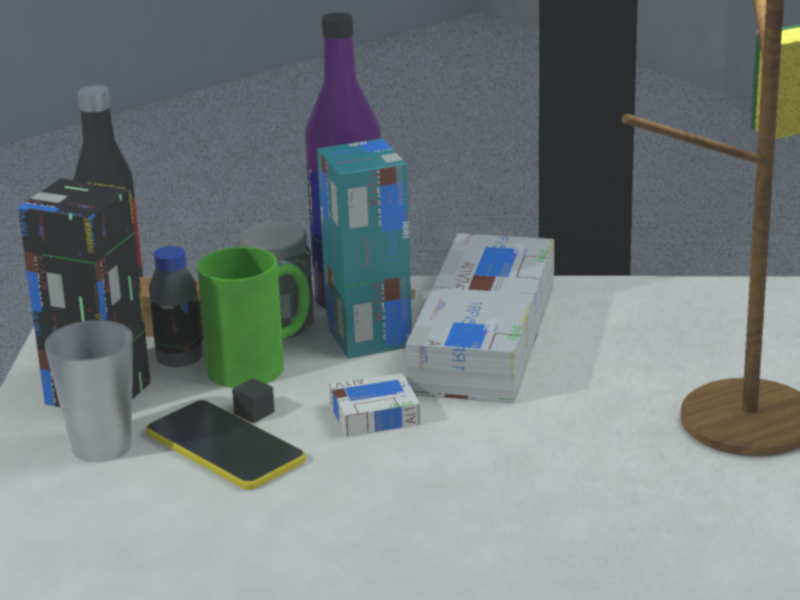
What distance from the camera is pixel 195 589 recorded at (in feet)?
4.736

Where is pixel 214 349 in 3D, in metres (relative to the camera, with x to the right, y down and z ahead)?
(-0.175, 0.047, 1.725)

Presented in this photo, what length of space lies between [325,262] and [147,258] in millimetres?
2338

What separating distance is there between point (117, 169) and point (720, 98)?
3276mm

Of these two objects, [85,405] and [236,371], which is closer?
[85,405]

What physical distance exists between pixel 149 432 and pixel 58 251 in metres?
0.182

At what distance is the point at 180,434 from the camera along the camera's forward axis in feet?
5.393

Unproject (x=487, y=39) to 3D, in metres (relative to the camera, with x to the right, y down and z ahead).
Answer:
(0.257, -0.766, 5.377)

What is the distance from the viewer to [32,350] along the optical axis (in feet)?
5.959

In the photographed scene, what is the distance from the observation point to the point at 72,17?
473.7cm

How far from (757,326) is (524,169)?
114.24 inches

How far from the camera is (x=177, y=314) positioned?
1.750 m

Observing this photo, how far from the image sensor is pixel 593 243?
3.639 metres

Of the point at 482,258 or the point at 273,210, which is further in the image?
the point at 273,210

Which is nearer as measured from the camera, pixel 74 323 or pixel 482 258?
pixel 74 323

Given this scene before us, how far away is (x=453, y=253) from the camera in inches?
73.22

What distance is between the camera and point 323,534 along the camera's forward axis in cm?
150.7

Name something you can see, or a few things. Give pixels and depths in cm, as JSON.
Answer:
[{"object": "cube", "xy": [253, 400], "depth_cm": 166.4}, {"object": "box", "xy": [481, 318], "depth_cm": 172.8}]
